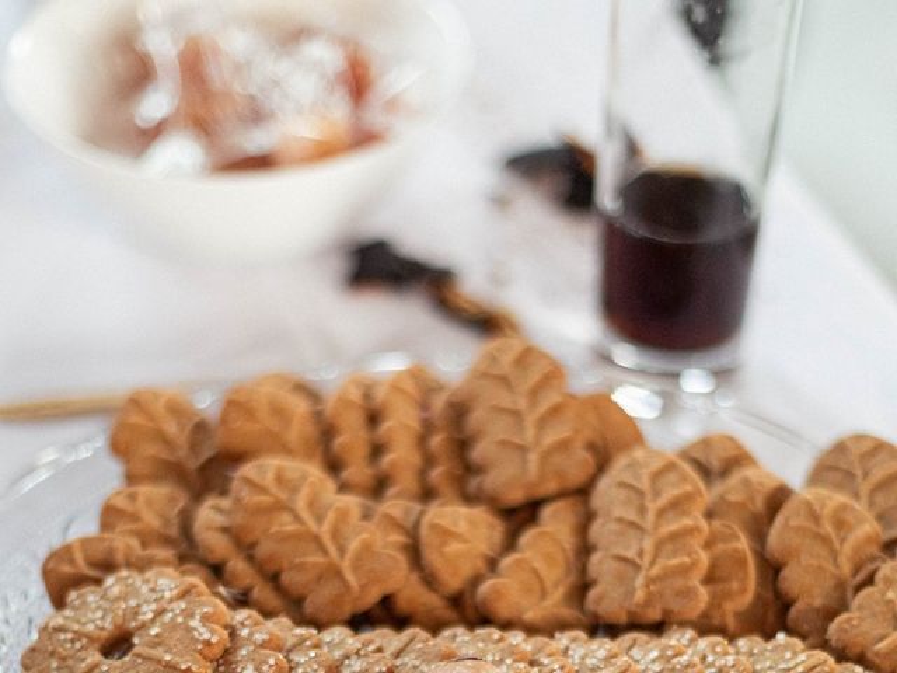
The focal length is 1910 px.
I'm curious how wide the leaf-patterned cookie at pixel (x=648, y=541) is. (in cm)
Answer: Approximately 3.6 cm.
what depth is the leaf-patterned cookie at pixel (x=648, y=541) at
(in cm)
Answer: Somewhere near 59.1 cm.
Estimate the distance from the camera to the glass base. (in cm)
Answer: Its depth is about 75.9 cm.
